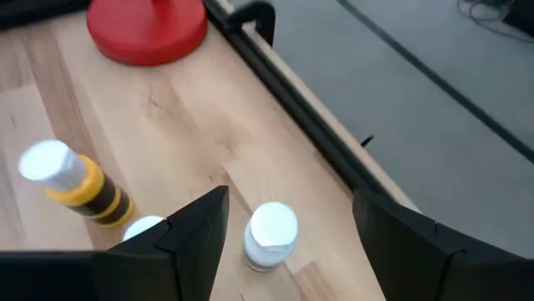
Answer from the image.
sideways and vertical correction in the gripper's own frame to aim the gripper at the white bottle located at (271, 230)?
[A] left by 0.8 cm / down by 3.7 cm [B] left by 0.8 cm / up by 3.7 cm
[A]
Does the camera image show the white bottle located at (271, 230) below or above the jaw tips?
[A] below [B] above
[A]
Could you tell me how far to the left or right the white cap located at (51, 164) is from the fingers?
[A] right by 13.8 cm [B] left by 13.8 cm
[B]
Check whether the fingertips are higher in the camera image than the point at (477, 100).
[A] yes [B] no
[B]
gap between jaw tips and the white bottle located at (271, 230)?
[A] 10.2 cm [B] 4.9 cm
[B]
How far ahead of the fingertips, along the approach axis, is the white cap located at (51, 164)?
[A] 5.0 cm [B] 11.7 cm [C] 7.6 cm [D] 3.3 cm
[A]
